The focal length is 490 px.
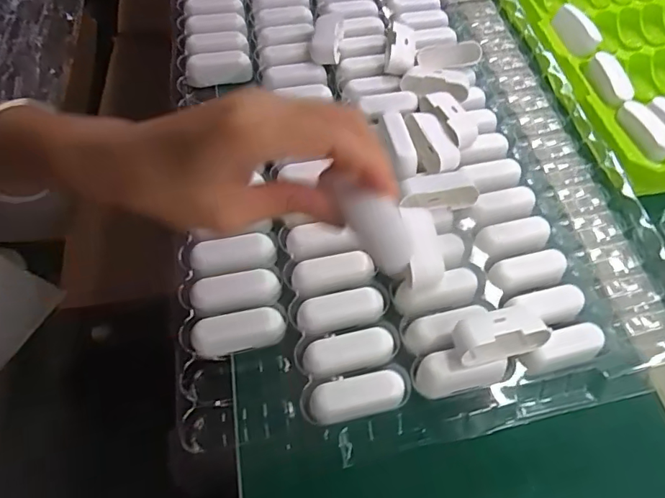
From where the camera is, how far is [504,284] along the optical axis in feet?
1.210

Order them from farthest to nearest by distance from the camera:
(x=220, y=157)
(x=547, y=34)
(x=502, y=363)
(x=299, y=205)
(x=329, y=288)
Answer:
(x=547, y=34) > (x=329, y=288) > (x=502, y=363) > (x=299, y=205) > (x=220, y=157)

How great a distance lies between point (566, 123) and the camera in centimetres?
45.7

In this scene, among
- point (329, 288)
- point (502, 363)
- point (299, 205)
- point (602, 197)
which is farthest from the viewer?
point (602, 197)

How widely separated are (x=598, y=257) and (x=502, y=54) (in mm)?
252

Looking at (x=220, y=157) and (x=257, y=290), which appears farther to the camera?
(x=257, y=290)

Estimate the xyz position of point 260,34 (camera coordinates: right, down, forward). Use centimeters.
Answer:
(-7.6, -22.7, 50.1)

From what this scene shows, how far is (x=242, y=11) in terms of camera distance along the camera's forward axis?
0.521 meters

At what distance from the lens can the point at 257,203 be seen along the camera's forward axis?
0.790ft

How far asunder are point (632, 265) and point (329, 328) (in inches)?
10.10

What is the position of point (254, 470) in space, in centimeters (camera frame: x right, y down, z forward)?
(-4.7, 13.5, 32.7)

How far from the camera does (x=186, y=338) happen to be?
358 mm

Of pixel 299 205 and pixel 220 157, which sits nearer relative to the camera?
pixel 220 157

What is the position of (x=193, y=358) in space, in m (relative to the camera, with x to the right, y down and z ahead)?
(-0.093, 0.073, 0.353)

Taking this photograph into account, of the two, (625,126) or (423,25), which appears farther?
(423,25)

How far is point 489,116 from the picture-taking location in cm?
44.5

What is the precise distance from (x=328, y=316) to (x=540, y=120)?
296 millimetres

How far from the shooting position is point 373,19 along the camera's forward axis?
50.8 centimetres

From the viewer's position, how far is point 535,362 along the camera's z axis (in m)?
0.339

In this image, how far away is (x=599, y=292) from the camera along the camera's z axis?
0.382 metres

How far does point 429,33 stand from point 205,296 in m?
0.352

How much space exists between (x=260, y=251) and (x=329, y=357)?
0.099m

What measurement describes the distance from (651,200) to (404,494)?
1.174ft
